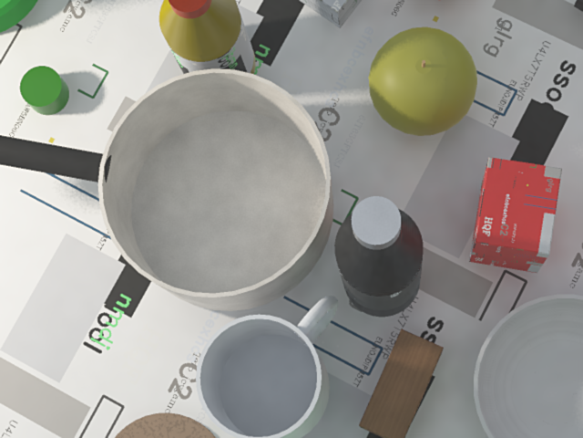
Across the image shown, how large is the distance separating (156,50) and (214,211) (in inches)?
5.73

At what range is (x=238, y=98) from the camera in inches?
39.53

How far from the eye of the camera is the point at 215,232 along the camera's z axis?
101.9 centimetres

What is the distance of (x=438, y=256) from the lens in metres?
1.004

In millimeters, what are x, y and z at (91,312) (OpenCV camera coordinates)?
(-158, 74, 1019)

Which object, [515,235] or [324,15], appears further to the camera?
[324,15]

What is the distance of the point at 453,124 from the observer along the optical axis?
3.229 ft

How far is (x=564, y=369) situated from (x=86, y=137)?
1.380ft

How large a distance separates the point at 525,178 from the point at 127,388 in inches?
13.64

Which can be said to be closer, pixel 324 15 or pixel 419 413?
pixel 419 413

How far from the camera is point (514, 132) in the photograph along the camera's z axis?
1019 mm

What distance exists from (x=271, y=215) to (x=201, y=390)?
0.177 m

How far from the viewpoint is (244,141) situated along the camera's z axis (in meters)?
1.032

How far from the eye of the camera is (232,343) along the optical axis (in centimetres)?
96.8

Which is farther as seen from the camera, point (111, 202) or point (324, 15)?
point (324, 15)

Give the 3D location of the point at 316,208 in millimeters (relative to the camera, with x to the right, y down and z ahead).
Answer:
(20, -8, 1016)

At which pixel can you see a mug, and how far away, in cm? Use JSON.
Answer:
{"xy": [266, 375], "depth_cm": 99.3}

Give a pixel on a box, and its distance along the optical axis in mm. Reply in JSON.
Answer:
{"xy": [516, 214], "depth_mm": 920}

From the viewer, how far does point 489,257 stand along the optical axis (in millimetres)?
968
